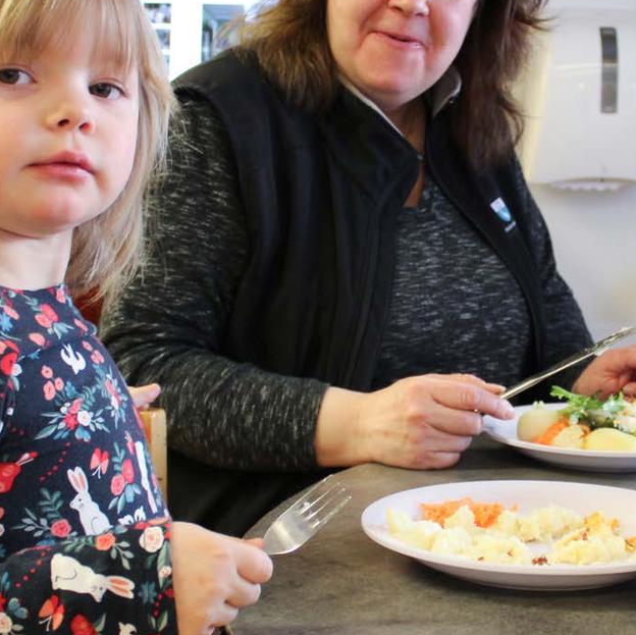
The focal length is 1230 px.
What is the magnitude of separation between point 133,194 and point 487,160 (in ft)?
2.17

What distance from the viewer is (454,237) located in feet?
4.96

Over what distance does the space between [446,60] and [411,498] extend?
0.68 m

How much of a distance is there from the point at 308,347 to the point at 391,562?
565mm

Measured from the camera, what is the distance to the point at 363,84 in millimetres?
1488

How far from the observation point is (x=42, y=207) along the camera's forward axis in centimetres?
81

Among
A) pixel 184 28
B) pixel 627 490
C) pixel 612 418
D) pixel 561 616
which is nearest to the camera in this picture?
pixel 561 616

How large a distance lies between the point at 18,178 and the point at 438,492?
1.41 ft

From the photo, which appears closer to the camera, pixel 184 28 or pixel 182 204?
pixel 182 204

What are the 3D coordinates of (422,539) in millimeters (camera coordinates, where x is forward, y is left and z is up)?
(867, -73, -155)

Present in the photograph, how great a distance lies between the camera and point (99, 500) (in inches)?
32.2

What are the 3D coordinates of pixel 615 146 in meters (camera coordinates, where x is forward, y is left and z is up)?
(2.85, -0.68, 0.39)

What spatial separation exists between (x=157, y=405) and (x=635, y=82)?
6.13ft

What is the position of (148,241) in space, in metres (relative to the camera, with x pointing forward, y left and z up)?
(1.38, 0.19, 0.09)

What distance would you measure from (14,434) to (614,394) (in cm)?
82

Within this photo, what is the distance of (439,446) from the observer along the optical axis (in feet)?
3.76

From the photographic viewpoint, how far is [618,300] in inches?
120

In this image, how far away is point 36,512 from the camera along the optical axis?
780mm

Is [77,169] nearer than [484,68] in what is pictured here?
Yes

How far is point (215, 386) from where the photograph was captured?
1.26 m

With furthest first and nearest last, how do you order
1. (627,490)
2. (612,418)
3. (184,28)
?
1. (184,28)
2. (612,418)
3. (627,490)

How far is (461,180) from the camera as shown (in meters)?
1.55

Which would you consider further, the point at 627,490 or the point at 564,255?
the point at 564,255
